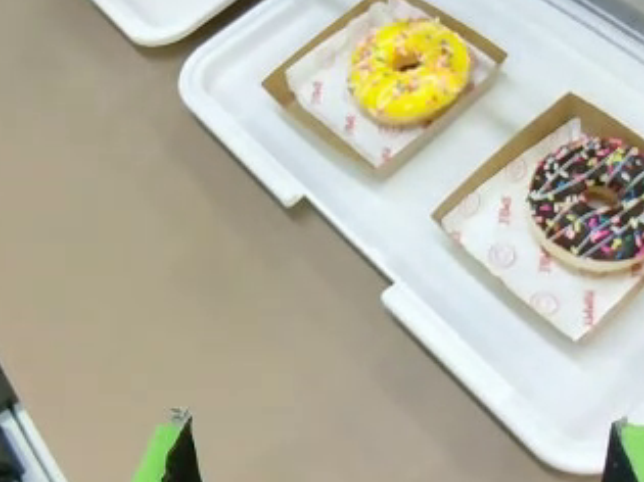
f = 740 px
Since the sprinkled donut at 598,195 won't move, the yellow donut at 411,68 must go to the right in the image to meet it.
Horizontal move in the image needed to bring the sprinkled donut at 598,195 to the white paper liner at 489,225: left.
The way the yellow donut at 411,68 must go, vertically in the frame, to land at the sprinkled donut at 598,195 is down.
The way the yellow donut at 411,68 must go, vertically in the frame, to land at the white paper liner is down.
